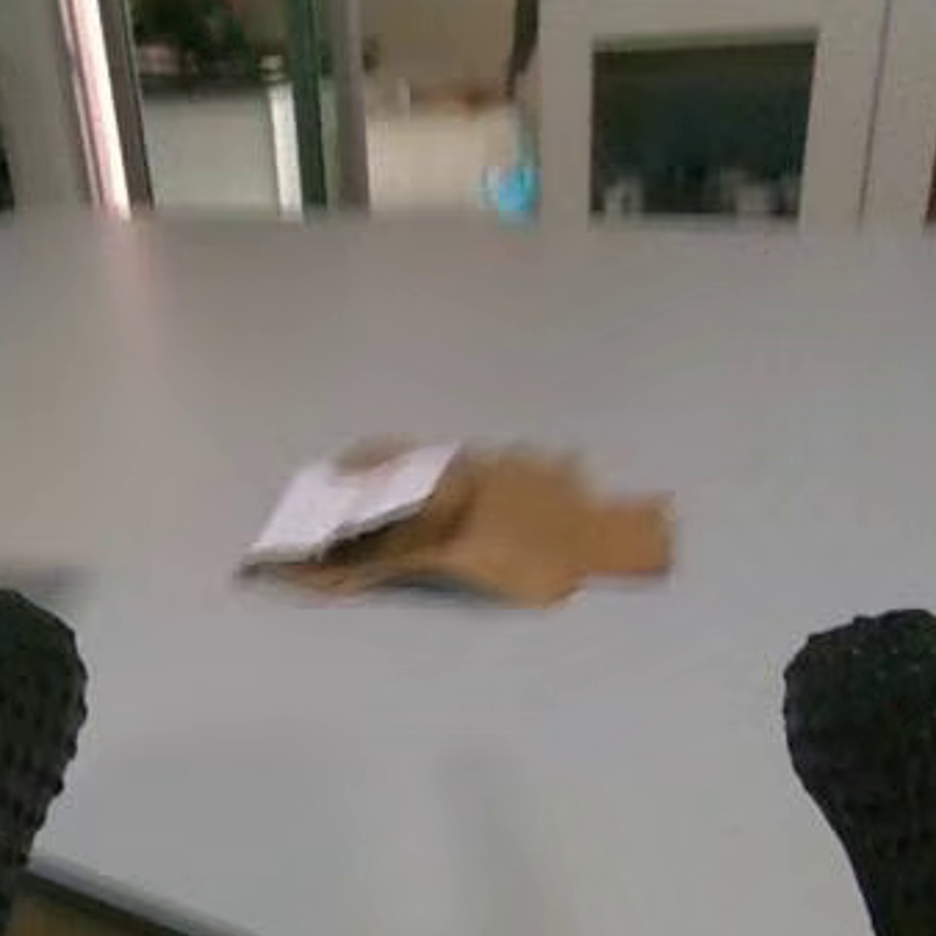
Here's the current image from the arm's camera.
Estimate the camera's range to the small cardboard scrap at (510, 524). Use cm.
I'd estimate 35.2 cm.

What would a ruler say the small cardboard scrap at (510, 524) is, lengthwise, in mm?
Approximately 129 mm.

